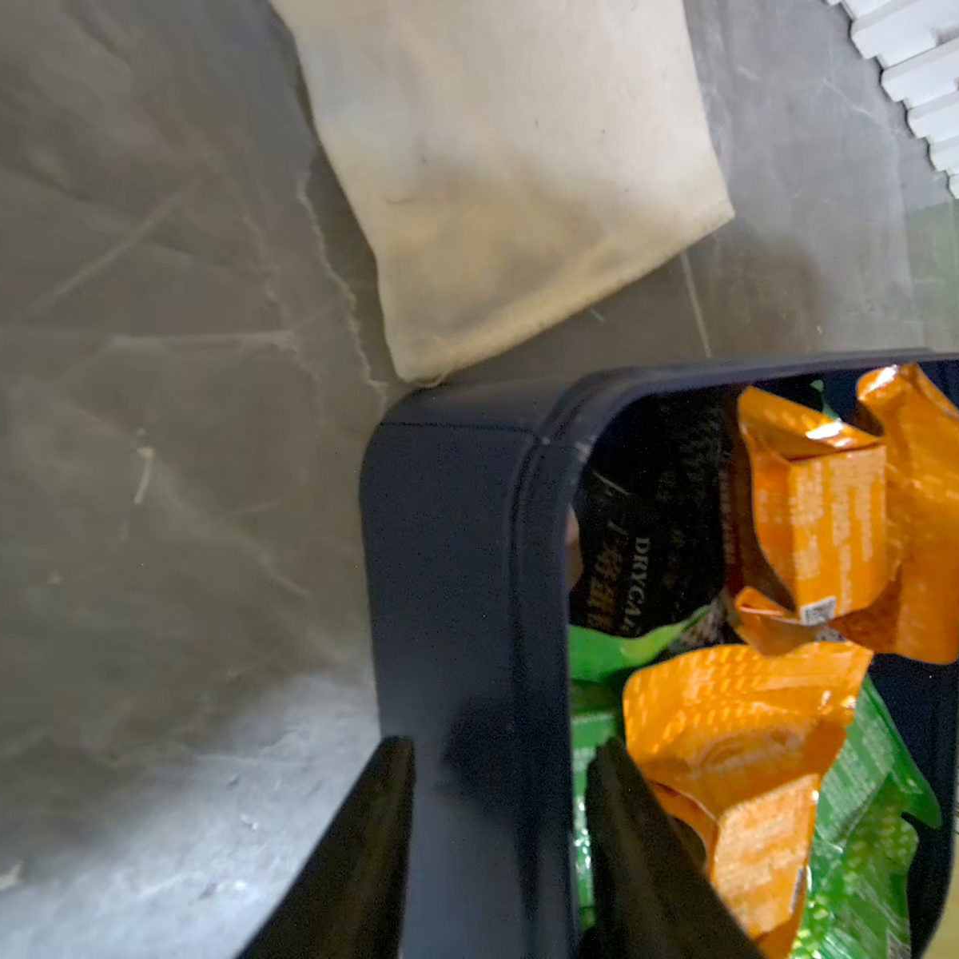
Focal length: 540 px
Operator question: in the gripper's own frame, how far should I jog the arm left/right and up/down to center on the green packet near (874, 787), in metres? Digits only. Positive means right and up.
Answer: (0.112, -0.061)
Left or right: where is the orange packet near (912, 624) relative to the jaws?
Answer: right
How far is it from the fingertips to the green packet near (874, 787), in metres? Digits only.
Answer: 0.133
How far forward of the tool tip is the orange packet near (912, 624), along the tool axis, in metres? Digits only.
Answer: 0.032
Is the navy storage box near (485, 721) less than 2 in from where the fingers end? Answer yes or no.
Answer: Yes.
